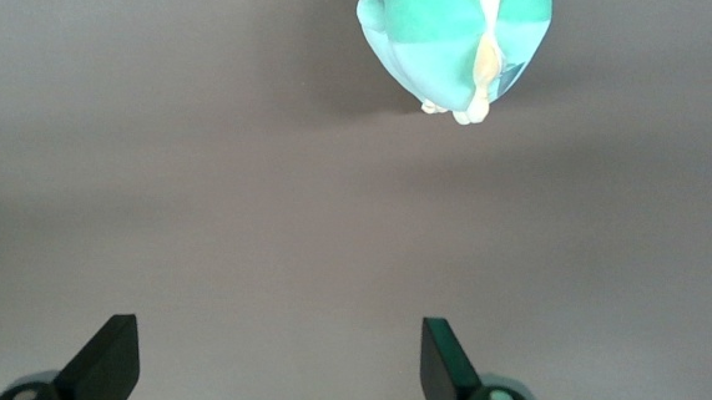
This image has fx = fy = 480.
the plush @ <455, 20> offset above or below gripper aim (wrist camera) - up by 123 millimetres
the plush @ <455, 20> forward offset from the fingertips along the gripper's pointing direction - 131 millimetres
the plush @ <455, 20> side-to-side offset from the gripper axis - right by 94 millimetres
